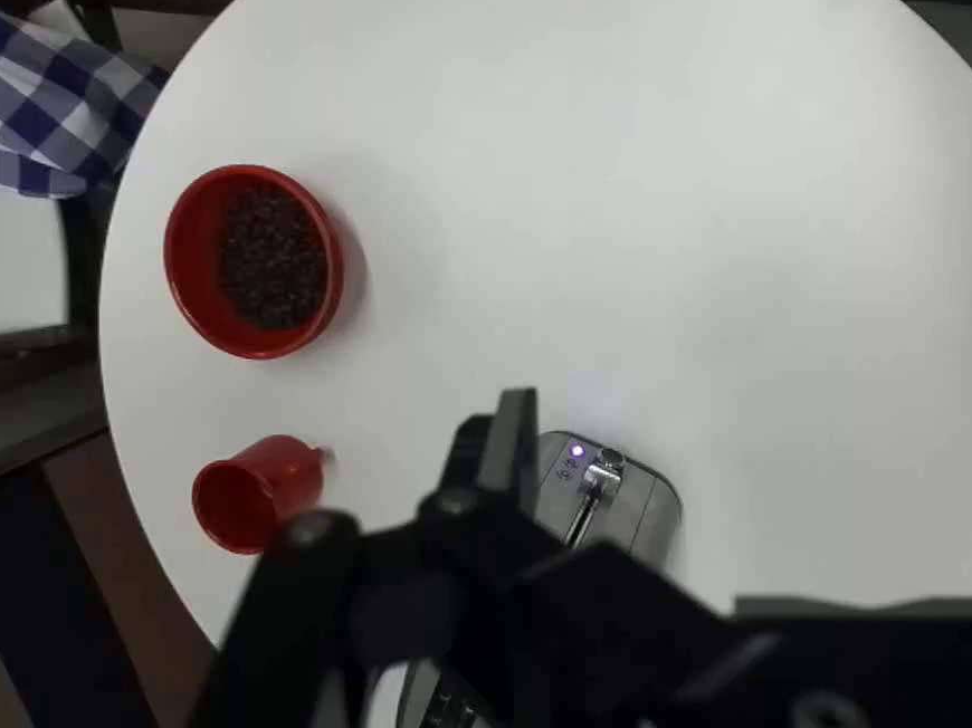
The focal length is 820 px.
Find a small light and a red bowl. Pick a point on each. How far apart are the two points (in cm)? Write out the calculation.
Small light: at (575, 451), depth ≈ 67.6 cm
Red bowl: at (186, 260), depth ≈ 74.1 cm
Offset across the image ≈ 39.0 cm
Depth offset = 74.1 − 67.6 = 6.5 cm
Distance = √(offset across the image² + depth offset²) = √(39.0² + 6.5²) = 39.5 cm
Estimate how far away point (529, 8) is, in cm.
64.8
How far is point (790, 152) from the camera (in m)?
0.62
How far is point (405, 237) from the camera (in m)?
0.73
